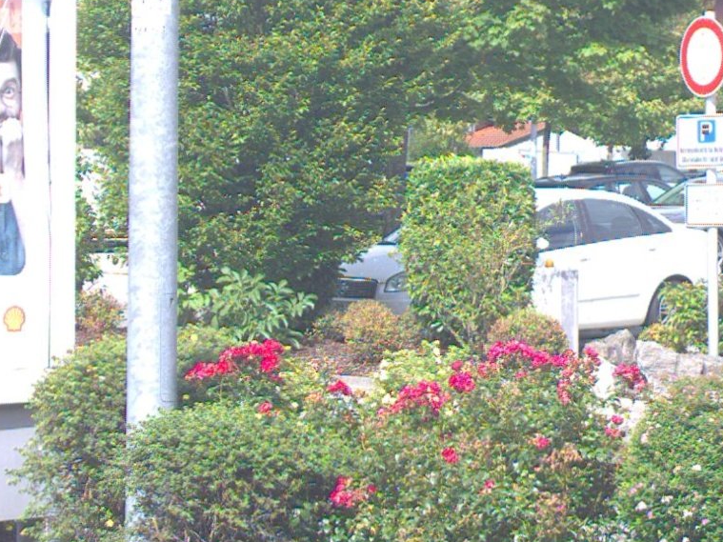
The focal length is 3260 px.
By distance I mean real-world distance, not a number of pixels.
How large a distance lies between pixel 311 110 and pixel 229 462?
1510 cm

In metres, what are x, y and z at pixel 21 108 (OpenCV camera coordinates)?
(-1.43, -0.68, 13.73)

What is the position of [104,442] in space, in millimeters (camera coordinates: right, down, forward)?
(-996, 660, 12680)

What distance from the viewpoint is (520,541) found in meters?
10.8

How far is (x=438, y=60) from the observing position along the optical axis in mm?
27327

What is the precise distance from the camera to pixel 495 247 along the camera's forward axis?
2470 centimetres

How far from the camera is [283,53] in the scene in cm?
2635

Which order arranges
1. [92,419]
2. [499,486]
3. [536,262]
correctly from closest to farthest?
1. [499,486]
2. [92,419]
3. [536,262]

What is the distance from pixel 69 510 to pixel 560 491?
3.55 meters

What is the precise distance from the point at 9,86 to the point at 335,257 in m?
13.3

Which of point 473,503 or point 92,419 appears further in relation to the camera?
point 92,419

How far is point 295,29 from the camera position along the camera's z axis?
92.2 feet

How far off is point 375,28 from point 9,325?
1317 cm

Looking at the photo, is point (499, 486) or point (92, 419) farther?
point (92, 419)

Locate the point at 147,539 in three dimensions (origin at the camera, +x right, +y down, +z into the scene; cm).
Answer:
(-82, 102, 1246)

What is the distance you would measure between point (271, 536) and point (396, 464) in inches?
21.2

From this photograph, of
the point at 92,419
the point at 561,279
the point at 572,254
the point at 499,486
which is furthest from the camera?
the point at 572,254

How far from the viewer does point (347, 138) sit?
2660 centimetres

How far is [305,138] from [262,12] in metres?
1.07

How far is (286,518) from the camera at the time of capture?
11.7 m

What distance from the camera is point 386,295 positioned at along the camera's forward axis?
93.9 feet

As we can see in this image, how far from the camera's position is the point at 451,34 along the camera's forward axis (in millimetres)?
26980

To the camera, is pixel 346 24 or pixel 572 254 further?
pixel 572 254
